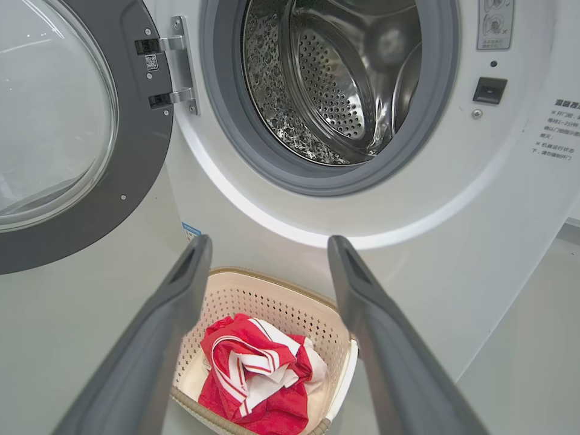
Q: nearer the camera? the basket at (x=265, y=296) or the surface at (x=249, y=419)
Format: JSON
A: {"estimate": "surface at (x=249, y=419)"}
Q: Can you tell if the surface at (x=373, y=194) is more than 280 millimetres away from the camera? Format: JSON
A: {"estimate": true}
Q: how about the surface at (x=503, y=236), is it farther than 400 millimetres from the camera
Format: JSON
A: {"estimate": false}
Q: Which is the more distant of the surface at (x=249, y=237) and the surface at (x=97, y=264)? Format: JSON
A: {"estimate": "surface at (x=97, y=264)"}
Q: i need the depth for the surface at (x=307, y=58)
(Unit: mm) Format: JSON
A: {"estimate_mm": 718}
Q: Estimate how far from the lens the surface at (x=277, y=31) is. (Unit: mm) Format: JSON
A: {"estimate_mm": 685}
